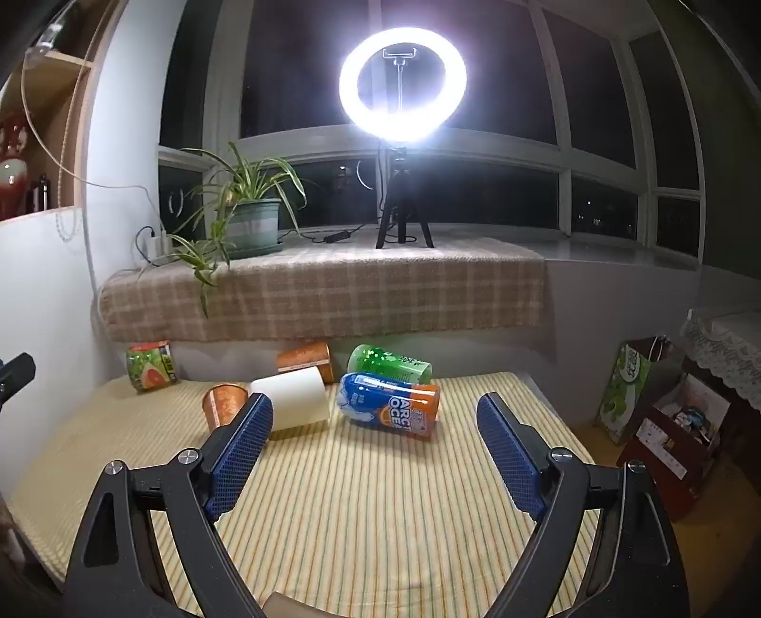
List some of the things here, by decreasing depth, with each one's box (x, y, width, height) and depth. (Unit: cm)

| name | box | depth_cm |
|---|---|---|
| potted spider plant | [169, 142, 137, 176] | 52.5 |
| plaid tablecloth | [99, 233, 446, 109] | 45.6 |
| ring light | [339, 28, 128, 115] | 45.5 |
| orange paper cup | [276, 342, 58, 42] | 44.5 |
| green can | [347, 345, 85, 39] | 41.7 |
| blue orange soda can | [336, 373, 104, 63] | 34.3 |
| white paper roll | [248, 367, 82, 64] | 33.8 |
| orange paper cup | [202, 384, 46, 48] | 30.8 |

